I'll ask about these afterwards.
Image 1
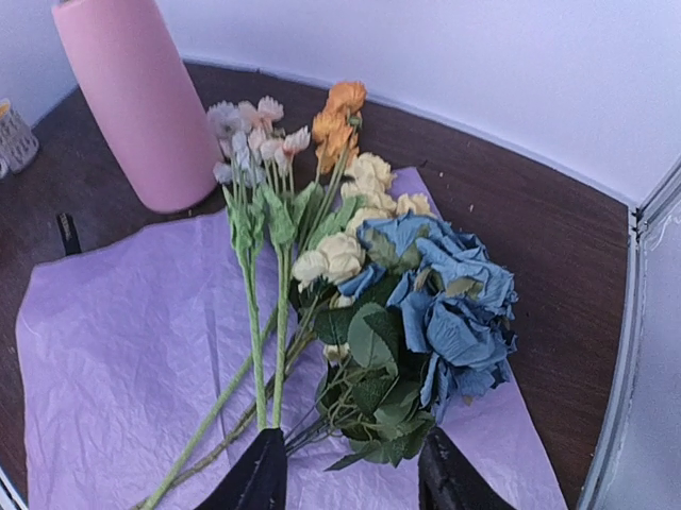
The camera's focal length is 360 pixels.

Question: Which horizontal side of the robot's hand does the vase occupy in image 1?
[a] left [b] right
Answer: a

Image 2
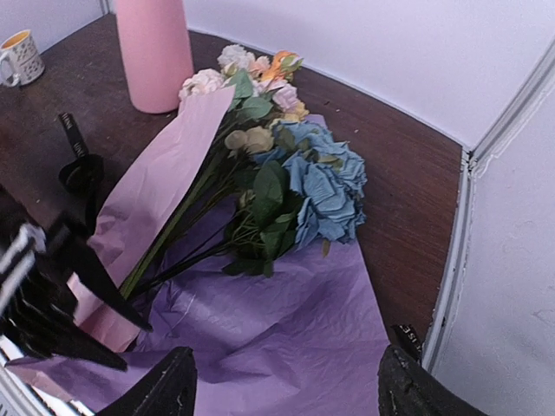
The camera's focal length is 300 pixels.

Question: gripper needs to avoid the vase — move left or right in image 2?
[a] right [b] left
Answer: a

